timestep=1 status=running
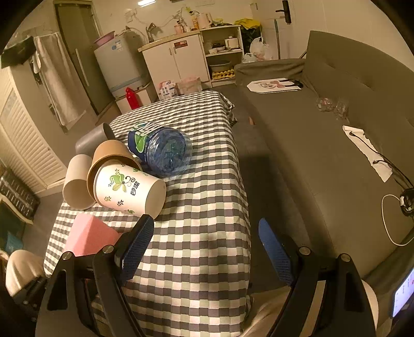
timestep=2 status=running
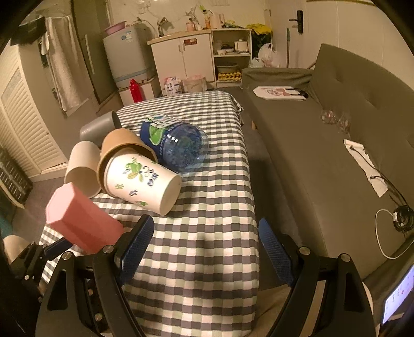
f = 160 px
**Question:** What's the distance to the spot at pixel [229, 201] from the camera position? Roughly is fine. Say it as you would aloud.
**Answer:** nineteen centimetres

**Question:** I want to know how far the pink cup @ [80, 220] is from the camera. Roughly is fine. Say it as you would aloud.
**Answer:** eleven centimetres

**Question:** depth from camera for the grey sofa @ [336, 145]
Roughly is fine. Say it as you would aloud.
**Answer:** fifty-two centimetres

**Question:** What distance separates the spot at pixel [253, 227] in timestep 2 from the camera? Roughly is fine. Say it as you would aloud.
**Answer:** seventeen centimetres

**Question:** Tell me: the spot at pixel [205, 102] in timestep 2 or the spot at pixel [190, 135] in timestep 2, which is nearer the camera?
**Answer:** the spot at pixel [190, 135] in timestep 2

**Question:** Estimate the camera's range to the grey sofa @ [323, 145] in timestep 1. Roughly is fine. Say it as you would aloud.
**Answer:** forty-seven centimetres

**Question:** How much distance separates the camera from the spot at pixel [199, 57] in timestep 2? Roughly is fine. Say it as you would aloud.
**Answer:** one hundred fifty-one centimetres

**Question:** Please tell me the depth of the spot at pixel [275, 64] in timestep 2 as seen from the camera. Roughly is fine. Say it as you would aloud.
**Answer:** one hundred forty-three centimetres

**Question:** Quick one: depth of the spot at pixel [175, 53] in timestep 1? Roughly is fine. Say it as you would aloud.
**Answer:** one hundred forty-four centimetres

